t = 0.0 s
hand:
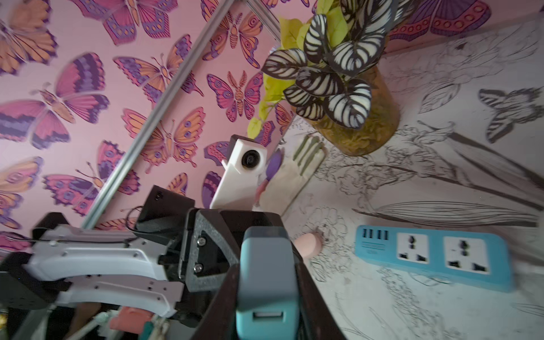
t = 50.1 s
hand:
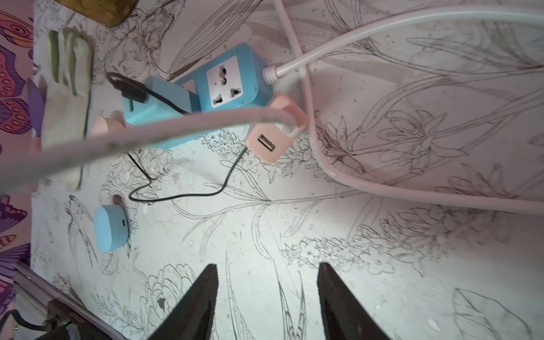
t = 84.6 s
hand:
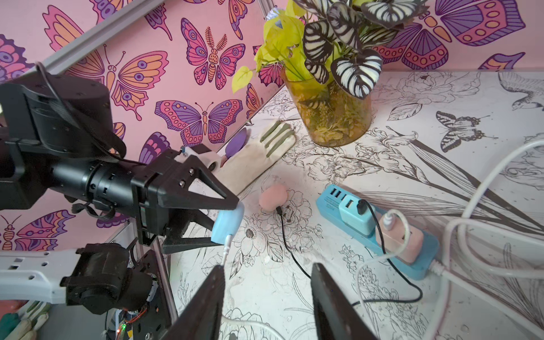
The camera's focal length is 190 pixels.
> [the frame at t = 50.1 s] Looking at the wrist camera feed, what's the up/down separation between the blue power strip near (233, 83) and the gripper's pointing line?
7.4 centimeters up.
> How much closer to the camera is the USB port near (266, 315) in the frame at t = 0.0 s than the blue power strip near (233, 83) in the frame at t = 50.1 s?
8.9 centimeters.
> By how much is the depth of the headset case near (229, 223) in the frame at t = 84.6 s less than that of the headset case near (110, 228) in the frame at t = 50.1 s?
3.3 centimeters.
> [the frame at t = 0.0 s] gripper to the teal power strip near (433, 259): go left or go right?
Right.
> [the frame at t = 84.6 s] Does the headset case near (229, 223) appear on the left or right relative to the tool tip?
Left.
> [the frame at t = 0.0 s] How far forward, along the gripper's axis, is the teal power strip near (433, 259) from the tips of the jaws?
9.9 centimeters.
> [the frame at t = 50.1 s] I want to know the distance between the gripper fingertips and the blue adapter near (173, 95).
14.0 centimeters.
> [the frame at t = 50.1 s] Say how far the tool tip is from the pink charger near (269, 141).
7.6 centimeters.
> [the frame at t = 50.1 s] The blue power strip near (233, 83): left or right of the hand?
Left.
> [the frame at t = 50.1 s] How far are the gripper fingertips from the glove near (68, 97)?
44.8 centimeters.
